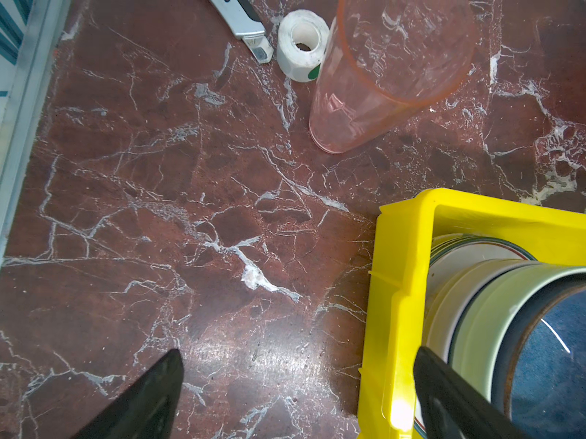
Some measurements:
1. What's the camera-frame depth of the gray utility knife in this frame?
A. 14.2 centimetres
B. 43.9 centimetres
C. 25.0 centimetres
C
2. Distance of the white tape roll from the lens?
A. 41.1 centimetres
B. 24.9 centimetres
B
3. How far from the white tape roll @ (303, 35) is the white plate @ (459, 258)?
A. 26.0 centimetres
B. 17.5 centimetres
A
